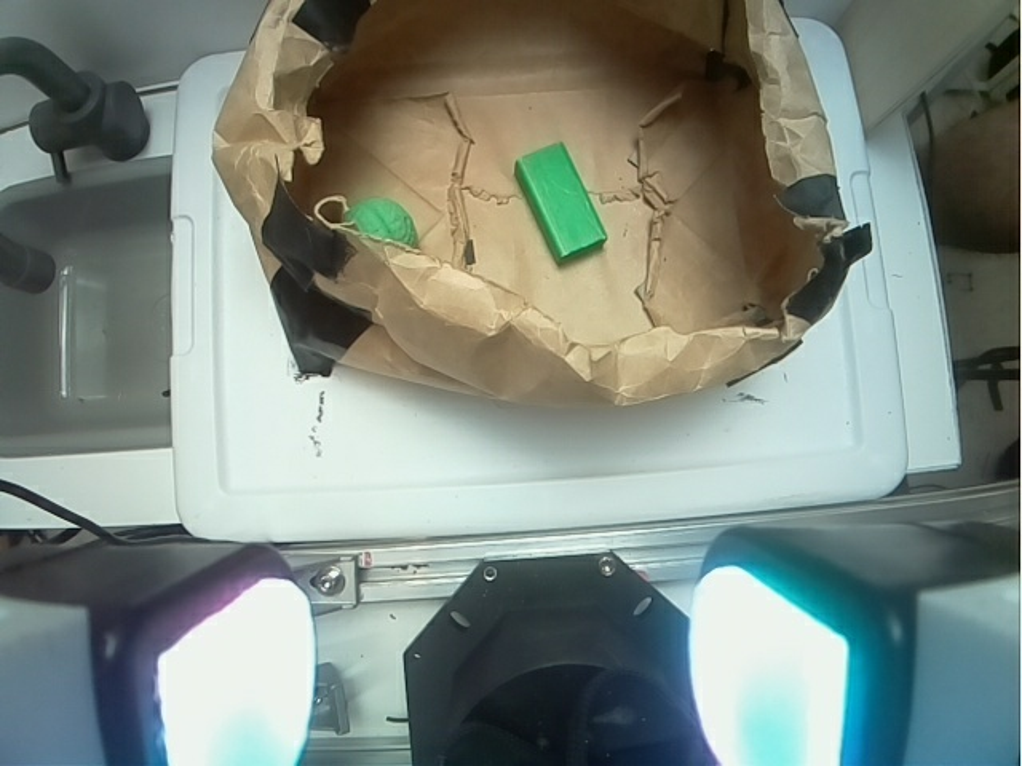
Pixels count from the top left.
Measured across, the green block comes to 0.033 m.
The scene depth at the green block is 0.287 m.
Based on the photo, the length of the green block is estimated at 0.065 m.
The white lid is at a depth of 0.290 m.
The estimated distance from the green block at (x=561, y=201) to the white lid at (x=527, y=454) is 0.139 m.
